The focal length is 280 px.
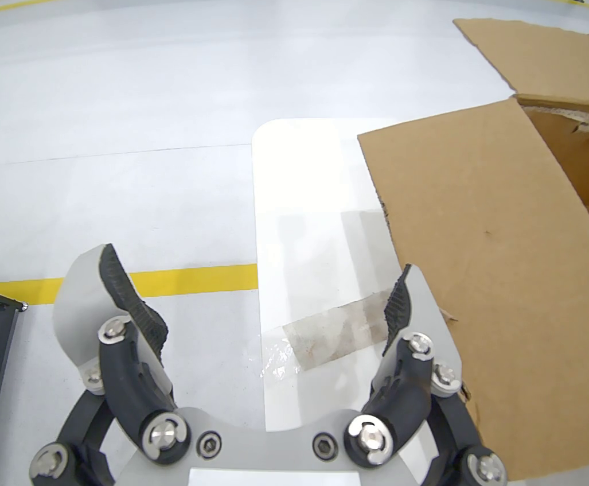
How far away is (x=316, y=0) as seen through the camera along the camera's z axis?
189.8cm

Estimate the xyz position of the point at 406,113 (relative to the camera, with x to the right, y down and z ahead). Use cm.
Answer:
(55.5, -63.8, 142.5)

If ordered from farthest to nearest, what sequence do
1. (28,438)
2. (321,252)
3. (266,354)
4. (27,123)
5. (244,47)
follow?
(244,47), (27,123), (28,438), (321,252), (266,354)

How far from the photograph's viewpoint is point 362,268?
31.4 cm

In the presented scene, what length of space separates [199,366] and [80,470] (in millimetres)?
855

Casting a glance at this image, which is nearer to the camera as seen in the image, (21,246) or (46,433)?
(46,433)

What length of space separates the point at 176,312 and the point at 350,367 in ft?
2.522

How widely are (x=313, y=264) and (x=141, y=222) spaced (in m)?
0.947

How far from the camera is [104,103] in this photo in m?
1.294

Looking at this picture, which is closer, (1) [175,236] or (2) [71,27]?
(1) [175,236]

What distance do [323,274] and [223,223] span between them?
81.2 centimetres

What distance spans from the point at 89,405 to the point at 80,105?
5.744 feet

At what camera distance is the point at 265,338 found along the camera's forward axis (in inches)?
10.37

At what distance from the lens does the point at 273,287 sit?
0.950 feet

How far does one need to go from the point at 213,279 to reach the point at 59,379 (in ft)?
1.915

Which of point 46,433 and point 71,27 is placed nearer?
point 46,433

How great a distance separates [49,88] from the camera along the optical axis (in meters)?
1.318

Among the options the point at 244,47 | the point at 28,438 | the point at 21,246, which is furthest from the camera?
the point at 244,47

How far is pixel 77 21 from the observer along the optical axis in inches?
64.19

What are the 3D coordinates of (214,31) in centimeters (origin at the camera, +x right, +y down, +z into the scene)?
(-48.9, -130.6, 164.3)

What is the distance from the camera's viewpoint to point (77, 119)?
1.230m

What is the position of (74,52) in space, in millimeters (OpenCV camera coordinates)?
(-1313, -1157, 1472)

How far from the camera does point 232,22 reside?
1700mm
